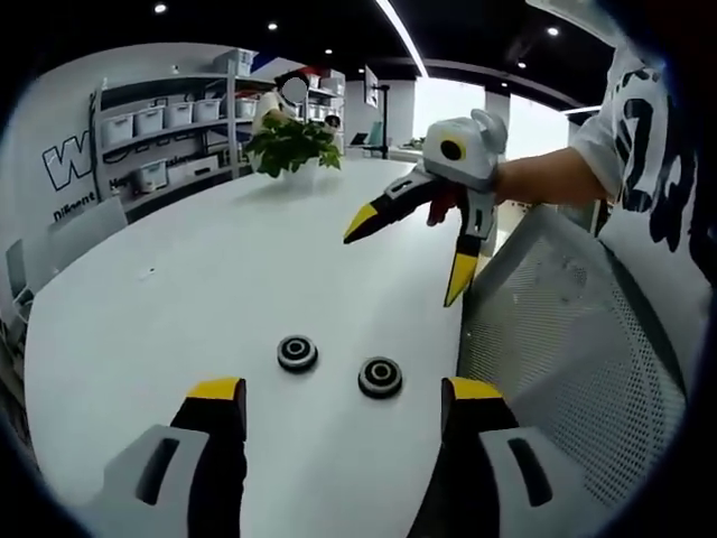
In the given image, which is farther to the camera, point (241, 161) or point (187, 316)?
point (241, 161)

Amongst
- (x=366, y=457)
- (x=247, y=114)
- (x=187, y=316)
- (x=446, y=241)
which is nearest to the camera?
(x=366, y=457)

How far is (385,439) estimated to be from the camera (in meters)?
0.17

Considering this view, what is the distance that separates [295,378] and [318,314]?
102mm

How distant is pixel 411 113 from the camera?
4.20 meters

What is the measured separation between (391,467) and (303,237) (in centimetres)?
45.8

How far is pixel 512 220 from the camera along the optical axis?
9.132ft

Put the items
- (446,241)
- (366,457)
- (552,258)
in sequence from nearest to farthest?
(366,457)
(552,258)
(446,241)

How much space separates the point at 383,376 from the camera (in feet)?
0.71

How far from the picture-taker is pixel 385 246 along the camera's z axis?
47.9 cm

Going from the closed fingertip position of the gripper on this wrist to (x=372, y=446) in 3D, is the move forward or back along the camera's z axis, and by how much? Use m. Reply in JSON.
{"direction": "forward", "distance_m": 0.053}

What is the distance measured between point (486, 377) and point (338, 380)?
0.591 ft

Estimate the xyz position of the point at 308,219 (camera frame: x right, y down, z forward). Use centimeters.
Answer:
(-12.1, -13.9, 59.7)

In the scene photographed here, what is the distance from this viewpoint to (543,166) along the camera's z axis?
220 mm

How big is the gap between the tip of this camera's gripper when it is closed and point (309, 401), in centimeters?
12.3

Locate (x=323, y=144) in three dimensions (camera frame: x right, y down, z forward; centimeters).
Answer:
(-11.7, -46.8, 76.9)

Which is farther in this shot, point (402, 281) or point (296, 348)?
point (402, 281)

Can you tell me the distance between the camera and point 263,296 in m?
0.34

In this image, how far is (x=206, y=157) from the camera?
203.4cm

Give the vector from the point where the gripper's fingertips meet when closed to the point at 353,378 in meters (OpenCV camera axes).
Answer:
(-0.005, 0.052, 0.117)

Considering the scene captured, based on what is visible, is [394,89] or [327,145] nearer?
[327,145]

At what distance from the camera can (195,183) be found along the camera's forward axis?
2072 millimetres

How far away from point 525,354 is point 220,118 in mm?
2879

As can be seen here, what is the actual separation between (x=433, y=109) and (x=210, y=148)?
436.8 centimetres

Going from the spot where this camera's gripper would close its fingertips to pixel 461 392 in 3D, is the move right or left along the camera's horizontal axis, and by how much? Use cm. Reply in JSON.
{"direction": "right", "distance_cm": 4.3}

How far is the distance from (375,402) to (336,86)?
4.70m

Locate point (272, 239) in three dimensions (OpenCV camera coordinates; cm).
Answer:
(-18.1, -7.4, 49.7)
